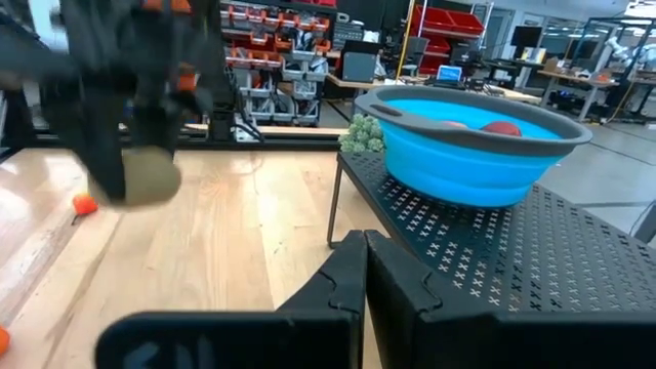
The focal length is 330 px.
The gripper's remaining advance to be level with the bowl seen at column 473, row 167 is 152 millimetres.
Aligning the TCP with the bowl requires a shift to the right.
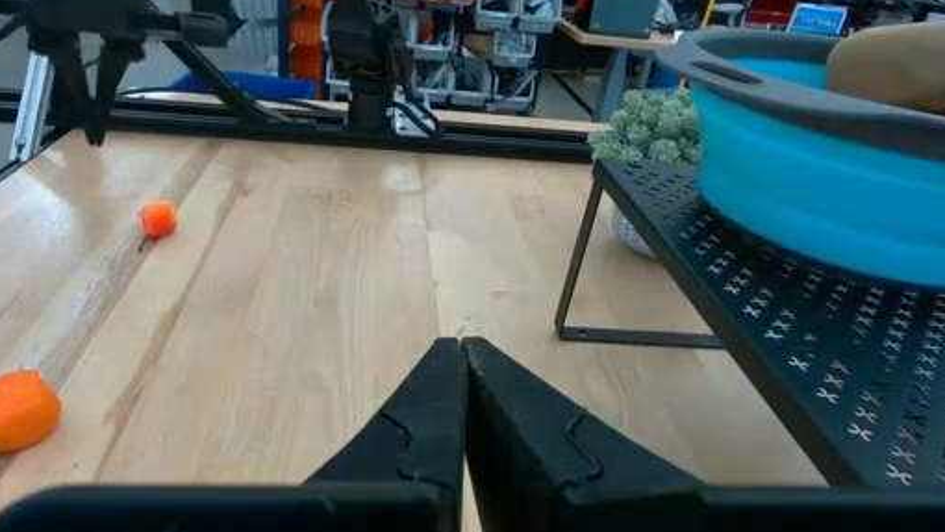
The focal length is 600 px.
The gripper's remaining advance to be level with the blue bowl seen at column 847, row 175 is 128 millimetres.
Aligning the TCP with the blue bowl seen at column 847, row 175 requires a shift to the right.
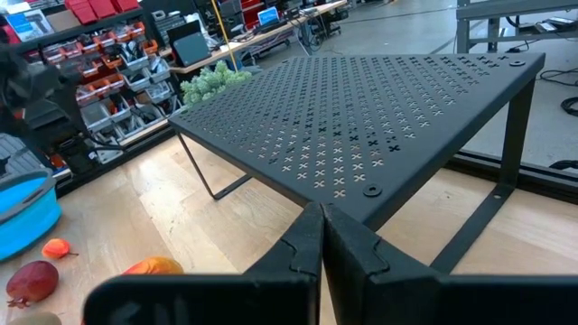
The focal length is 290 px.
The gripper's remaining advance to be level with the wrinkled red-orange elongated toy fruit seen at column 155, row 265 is 137 millimetres.
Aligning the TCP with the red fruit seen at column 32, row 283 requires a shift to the left.
